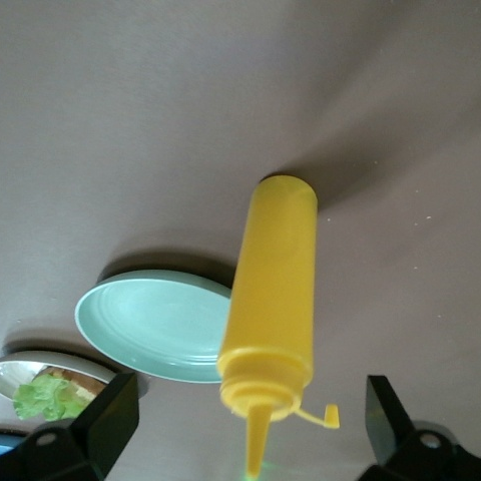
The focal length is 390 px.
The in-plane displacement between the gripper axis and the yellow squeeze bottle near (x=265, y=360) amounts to 3 mm right and 8 mm up.
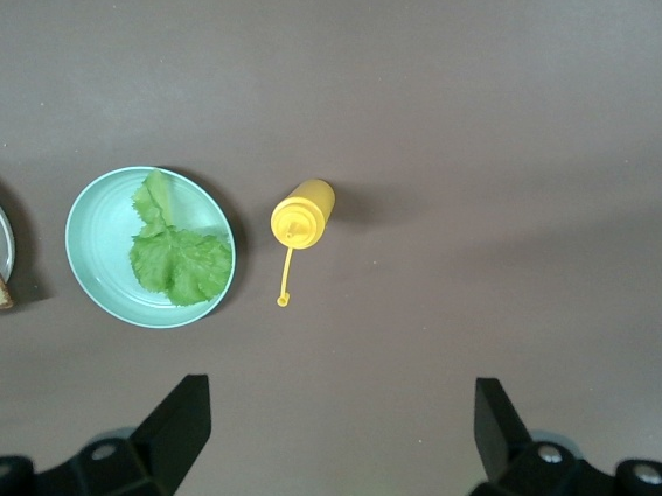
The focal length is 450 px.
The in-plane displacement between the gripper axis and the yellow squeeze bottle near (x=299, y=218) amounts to 54 mm left and 37 mm up.
